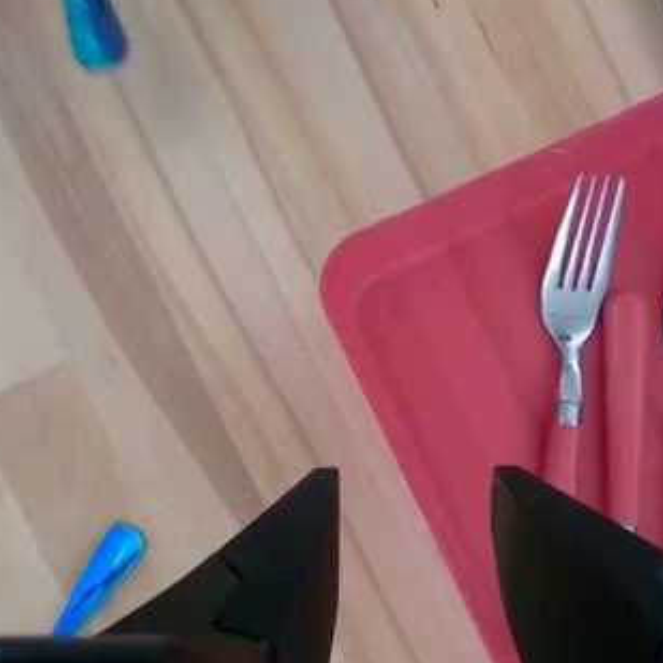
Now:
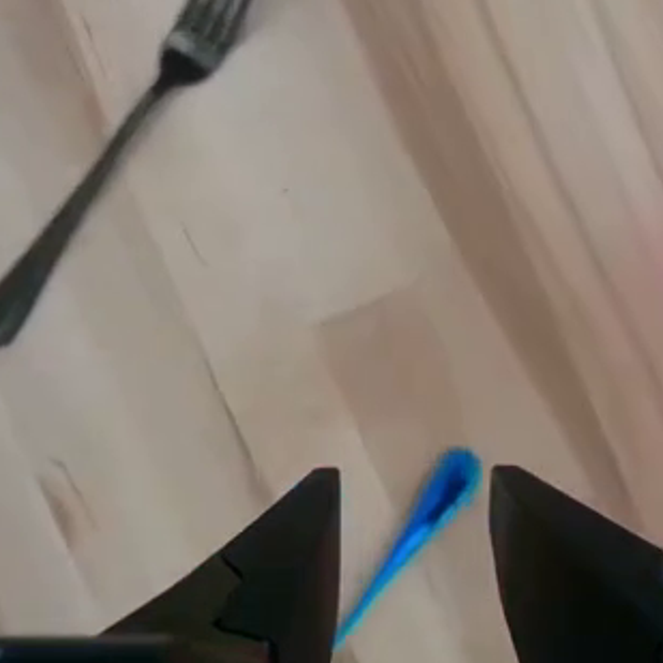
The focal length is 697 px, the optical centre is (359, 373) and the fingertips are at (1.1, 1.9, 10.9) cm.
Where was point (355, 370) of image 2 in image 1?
[13, 449]
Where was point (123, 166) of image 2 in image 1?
out of view
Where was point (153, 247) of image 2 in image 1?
out of view
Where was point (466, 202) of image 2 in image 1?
[114, 280]
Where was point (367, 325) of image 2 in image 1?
[24, 403]
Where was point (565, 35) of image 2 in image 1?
[202, 123]
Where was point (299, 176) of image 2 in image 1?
out of view
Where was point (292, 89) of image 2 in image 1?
out of view
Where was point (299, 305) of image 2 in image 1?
out of view
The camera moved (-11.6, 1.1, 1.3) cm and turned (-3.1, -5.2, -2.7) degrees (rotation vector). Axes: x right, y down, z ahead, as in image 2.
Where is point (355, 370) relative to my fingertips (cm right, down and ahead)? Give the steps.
Same point in image 1: (13, 449)
Lens distortion: small
With the camera's turn undone = (13, 449) rotated by (3.1, 5.2, 2.7) degrees = (88, 395)
Shift in x = 88 - 355 = -267 px
Pixels from centre = 88 - 359 = -271 px
Depth = (focal length · move right - pixels from centre · move ahead) / shift = (697 · (-11.6) - (-271) · 1.3) / (-267) = (-8085.2 - (-352.3)) / (-267) = -7732.9 / (-267) = 29.0 cm
Right of the camera = (x - centre x) · depth / focal length = (355 - 359) · 29.0 / 697 = -0.2 cm
Down from the camera = (y - centre y) · depth / focal length = (370 - 373) · 29.0 / 697 = -0.1 cm
Offset = (right, down, depth) - fingertips = (-0.2, -0.1, 29.0) - (1.1, 1.9, 10.9) = (-1.3, -2.0, 18.1) cm
If I closed now, would that point be between the fingertips? no
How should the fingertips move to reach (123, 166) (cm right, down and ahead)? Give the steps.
Same point in image 1: out of view, so can't triangulate
Depth by eye ≈ 29.0 cm
Right of the camera = (x - centre x) · depth / focal length = (123 - 359) · 29.0 / 697 = -9.8 cm
Down from the camera = (y - centre y) · depth / focal length = (166 - 373) · 29.0 / 697 = -8.6 cm
Offset = (right, down, depth) - fingertips = (-9.8, -8.6, 29.0) - (1.1, 1.9, 10.9) = (-10.9, -10.5, 18.1) cm
If I closed now, would that point be between the fingertips? no
